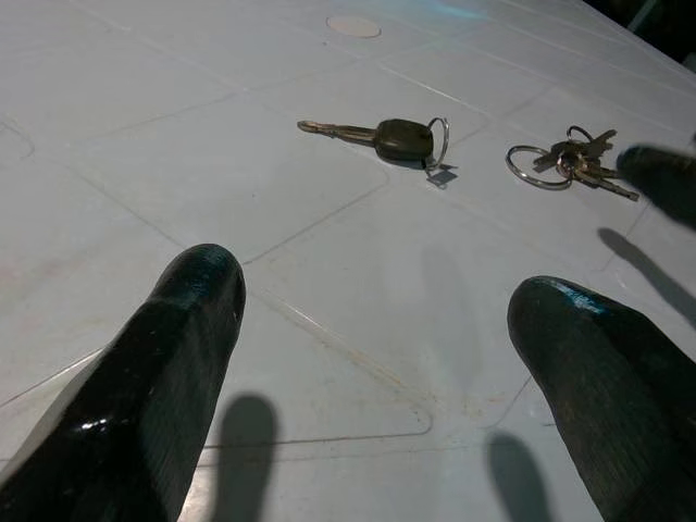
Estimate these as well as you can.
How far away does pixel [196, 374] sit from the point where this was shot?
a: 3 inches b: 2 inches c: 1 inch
a: 3 inches
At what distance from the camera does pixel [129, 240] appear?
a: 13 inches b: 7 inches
b: 7 inches
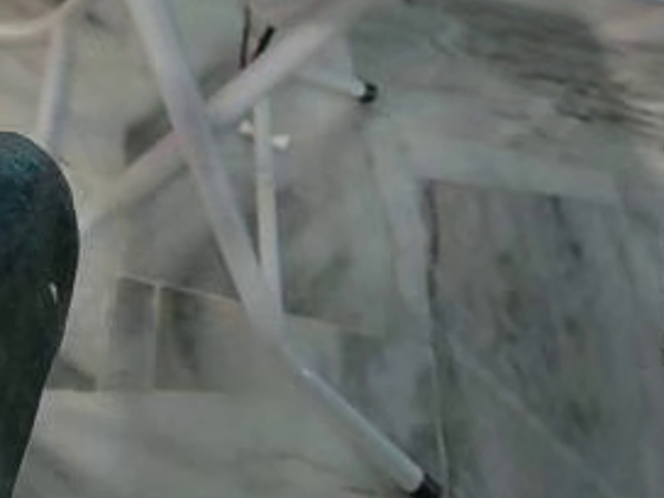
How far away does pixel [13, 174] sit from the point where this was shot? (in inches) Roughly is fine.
4 inches
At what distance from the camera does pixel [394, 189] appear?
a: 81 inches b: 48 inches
b: 48 inches
